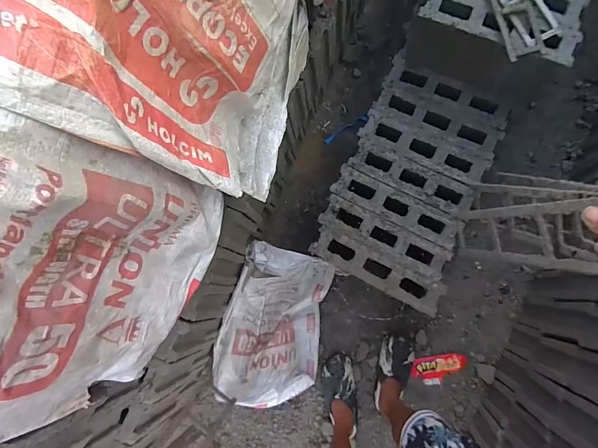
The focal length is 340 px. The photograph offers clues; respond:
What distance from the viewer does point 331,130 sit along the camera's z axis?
135.6cm

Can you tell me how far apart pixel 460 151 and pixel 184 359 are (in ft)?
3.259

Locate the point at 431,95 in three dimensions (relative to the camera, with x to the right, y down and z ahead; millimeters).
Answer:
(422, -406, 1050)

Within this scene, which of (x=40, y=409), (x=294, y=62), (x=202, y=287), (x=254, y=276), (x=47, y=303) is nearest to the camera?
(x=47, y=303)

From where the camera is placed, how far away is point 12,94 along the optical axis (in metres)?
0.311

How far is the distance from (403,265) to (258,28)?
0.741 meters

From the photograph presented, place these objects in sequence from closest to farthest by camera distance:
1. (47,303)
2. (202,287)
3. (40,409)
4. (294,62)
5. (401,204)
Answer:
(47,303) → (40,409) → (294,62) → (202,287) → (401,204)

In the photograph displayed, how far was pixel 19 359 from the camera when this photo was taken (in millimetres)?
390

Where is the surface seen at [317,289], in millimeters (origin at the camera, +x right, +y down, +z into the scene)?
(69, 228, 1198)

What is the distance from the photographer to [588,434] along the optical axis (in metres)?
0.628

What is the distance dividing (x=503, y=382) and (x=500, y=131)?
787 millimetres

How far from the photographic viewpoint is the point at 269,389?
1137 mm

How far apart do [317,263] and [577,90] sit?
1140mm

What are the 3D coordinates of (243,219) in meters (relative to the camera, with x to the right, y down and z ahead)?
(-0.144, -0.012, 0.922)

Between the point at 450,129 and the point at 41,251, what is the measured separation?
1.044 metres

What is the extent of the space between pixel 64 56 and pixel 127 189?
5.96 inches

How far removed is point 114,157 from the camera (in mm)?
418

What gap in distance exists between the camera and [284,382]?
3.788 feet

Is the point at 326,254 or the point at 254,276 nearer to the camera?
the point at 326,254

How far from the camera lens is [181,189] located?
0.521m

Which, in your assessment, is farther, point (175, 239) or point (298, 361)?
point (298, 361)

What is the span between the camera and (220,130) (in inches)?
22.18
